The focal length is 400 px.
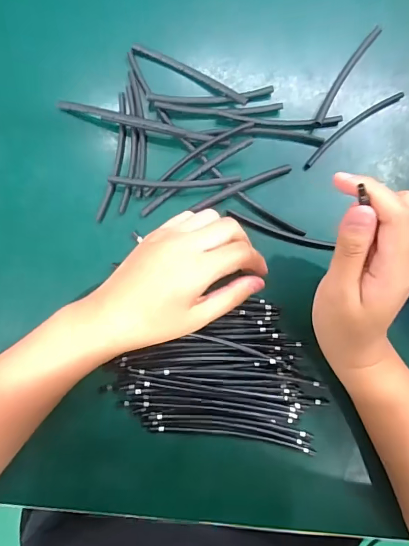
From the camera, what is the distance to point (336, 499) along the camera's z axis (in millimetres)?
346

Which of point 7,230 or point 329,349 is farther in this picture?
point 7,230

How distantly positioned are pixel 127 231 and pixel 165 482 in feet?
0.71

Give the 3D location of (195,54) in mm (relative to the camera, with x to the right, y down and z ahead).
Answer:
(-9, -210, 383)

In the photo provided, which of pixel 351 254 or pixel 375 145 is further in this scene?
pixel 375 145

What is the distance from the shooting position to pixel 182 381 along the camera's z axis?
33.1 cm

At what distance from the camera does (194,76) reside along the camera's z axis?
0.36 m

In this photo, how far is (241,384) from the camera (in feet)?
1.11

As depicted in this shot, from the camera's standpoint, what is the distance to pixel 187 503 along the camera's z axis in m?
0.34

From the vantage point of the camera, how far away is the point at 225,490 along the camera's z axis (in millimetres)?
345

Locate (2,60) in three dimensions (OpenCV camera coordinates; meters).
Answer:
(-0.187, -0.196, 0.368)

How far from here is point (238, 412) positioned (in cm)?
34.0

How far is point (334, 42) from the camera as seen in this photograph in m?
0.38

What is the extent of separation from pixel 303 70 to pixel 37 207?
10.79 inches

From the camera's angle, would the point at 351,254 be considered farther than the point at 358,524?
No

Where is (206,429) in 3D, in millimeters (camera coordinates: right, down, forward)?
(2, 133, 340)

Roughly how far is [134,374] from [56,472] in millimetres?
103

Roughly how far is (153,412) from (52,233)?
0.573 ft

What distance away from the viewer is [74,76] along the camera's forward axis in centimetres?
37.0

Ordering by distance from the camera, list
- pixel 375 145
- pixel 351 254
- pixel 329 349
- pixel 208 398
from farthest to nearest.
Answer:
pixel 375 145 > pixel 208 398 > pixel 329 349 > pixel 351 254

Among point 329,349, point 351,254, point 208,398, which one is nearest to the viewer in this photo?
point 351,254

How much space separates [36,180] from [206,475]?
0.30 meters

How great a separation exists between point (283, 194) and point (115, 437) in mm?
258
